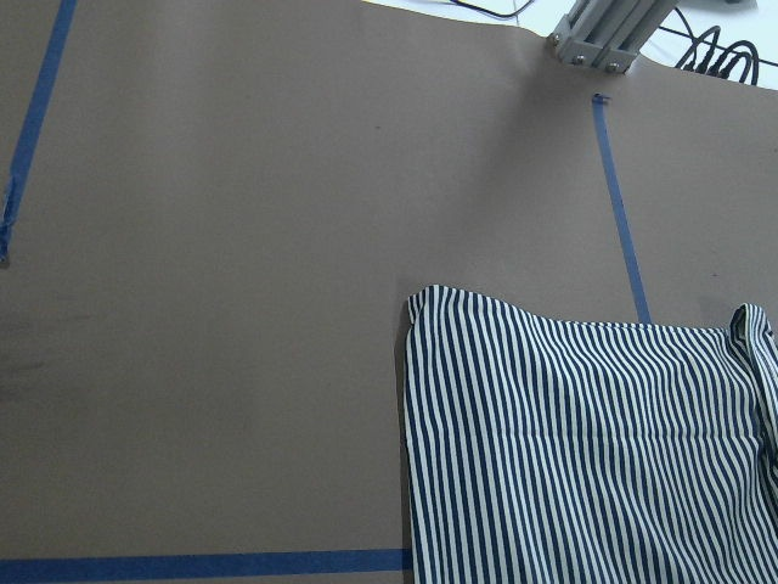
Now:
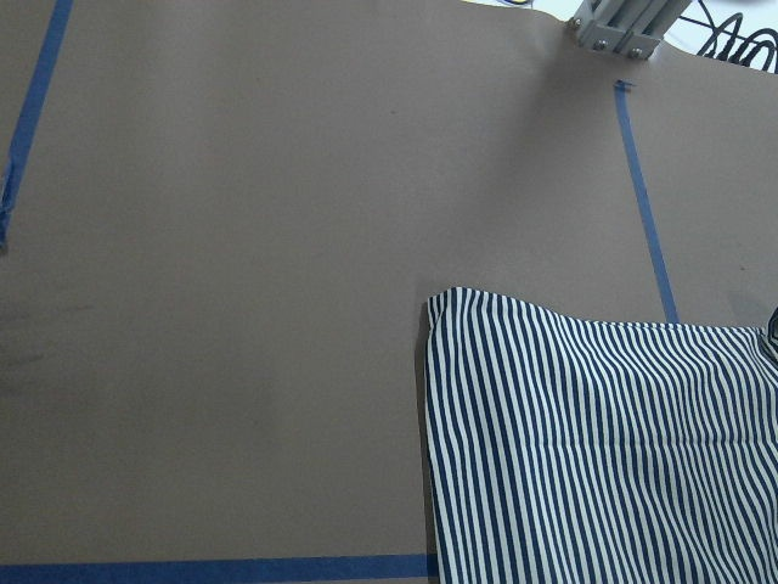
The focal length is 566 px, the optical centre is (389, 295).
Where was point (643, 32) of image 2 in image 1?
[620, 47]
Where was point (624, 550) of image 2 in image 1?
[592, 538]
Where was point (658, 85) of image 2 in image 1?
[632, 95]
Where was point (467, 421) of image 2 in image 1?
[443, 412]
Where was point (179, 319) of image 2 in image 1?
[171, 324]
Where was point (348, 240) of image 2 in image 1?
[331, 248]
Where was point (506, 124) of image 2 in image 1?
[483, 135]
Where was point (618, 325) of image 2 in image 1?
[589, 325]
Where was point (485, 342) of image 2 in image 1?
[461, 338]
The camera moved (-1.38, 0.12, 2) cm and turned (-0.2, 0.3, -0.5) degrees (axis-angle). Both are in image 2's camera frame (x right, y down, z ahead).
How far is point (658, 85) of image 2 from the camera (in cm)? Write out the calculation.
Match in image 1: (632, 95)
Lens distortion: small
With the camera's turn undone = (632, 95) rotated by (0.2, -0.3, 0.5) degrees = (631, 95)
Shift in x = 631 − 658 = -27 px
Pixels from centre = 631 − 389 = 242 px
Depth = (focal length × move right − pixels from centre × move ahead) / shift = (566 × (-1.38) − 242 × 2) / (-27) = (-781.08 − 484) / (-27) = -1265.08 / (-27) = 46.9 cm
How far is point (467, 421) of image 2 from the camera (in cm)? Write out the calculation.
Match in image 1: (443, 412)
Lens distortion: small
With the camera's turn undone = (443, 412) rotated by (0.2, -0.3, 0.5) degrees = (439, 410)
Shift in x = 439 − 467 = -28 px
Pixels from centre = 439 − 389 = 50 px
Depth = (focal length × move right − pixels from centre × move ahead) / shift = (566 × (-1.38) − 50 × 2) / (-28) = (-781.08 − 100) / (-28) = -881.08 / (-28) = 31.5 cm
